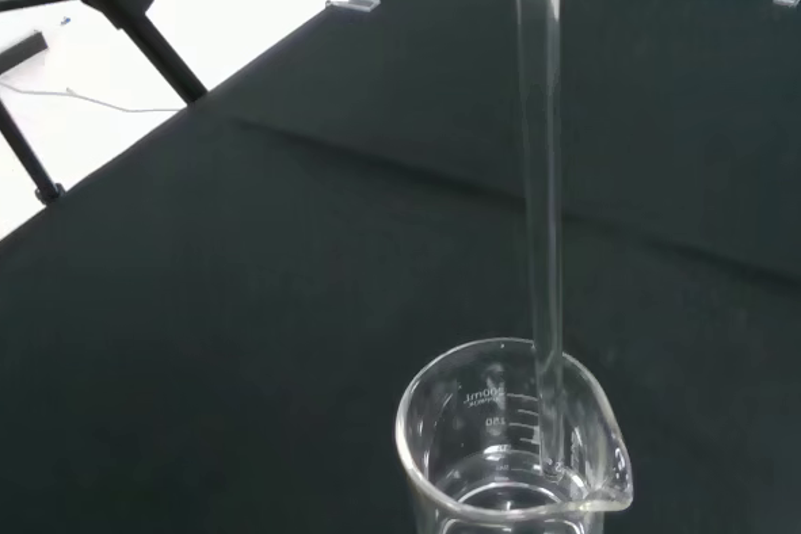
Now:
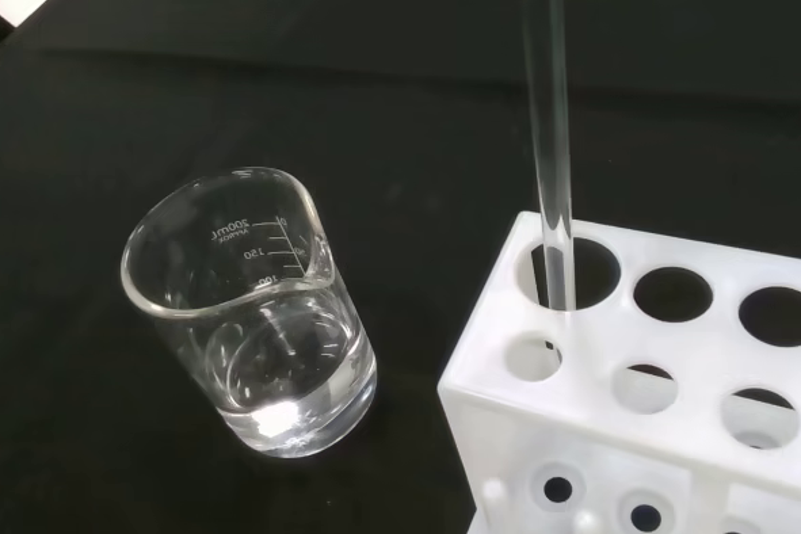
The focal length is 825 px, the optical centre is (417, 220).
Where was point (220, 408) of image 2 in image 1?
out of view
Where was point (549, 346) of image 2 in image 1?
out of view
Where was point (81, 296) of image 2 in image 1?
[269, 401]
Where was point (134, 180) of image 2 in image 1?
[327, 282]
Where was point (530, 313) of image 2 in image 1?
out of view
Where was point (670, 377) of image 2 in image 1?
out of view
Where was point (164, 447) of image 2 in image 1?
out of view
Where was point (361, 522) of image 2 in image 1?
out of view
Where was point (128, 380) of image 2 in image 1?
[315, 512]
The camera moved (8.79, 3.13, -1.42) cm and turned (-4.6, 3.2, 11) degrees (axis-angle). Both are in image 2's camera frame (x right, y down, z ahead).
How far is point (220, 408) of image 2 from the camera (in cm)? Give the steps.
Same point in image 1: out of view, so can't triangulate
Depth ~ 31.2 cm
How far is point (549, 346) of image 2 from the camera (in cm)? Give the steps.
Same point in image 1: out of view, so can't triangulate
Depth ~ 24.1 cm
